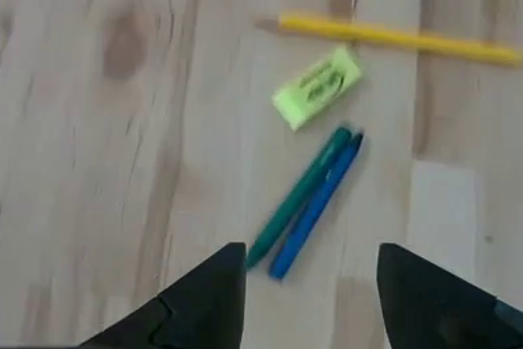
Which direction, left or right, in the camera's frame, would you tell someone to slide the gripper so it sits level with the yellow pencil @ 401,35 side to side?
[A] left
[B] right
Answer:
[B]
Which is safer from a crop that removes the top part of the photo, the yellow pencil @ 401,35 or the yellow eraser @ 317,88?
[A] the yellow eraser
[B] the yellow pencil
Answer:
[A]
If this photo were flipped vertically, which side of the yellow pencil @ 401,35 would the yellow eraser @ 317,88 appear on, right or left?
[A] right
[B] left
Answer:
[B]
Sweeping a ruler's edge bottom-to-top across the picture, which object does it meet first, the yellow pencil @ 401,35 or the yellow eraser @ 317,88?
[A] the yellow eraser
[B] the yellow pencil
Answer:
[A]
